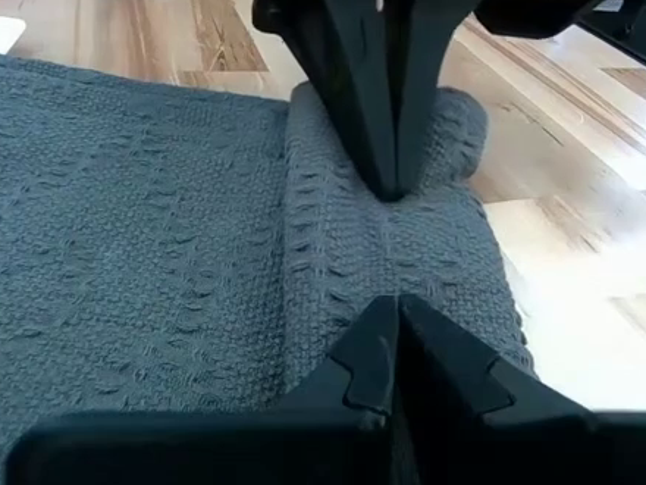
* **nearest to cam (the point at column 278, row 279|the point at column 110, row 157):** the point at column 278, row 279
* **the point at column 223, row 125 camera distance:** 182mm
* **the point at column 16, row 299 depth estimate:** 120mm
